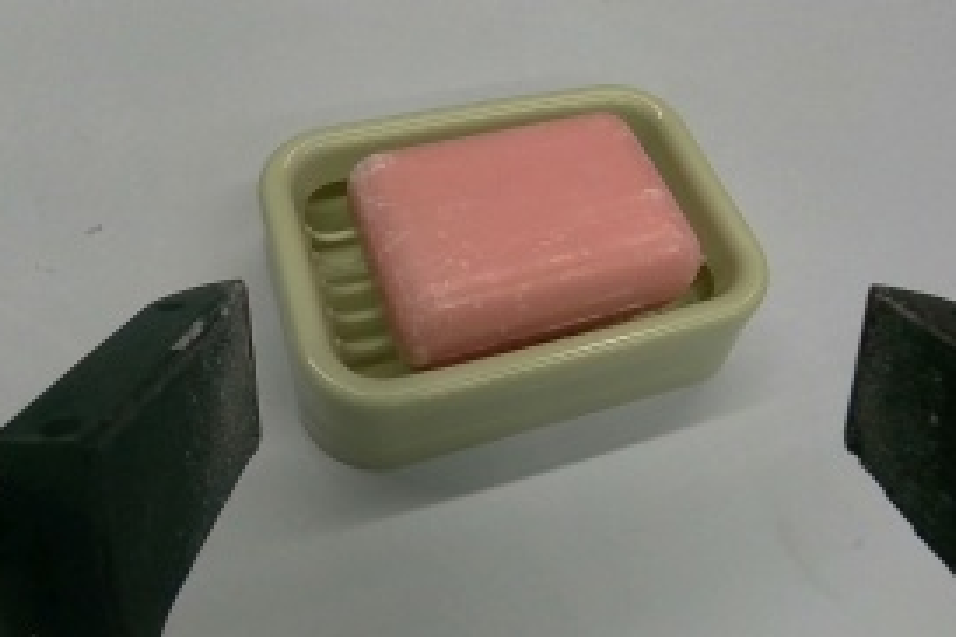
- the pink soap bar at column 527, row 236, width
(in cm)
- 7.4 cm.
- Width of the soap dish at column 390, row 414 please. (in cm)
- 12.3 cm.
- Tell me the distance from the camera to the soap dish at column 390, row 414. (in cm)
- 16.8 cm.
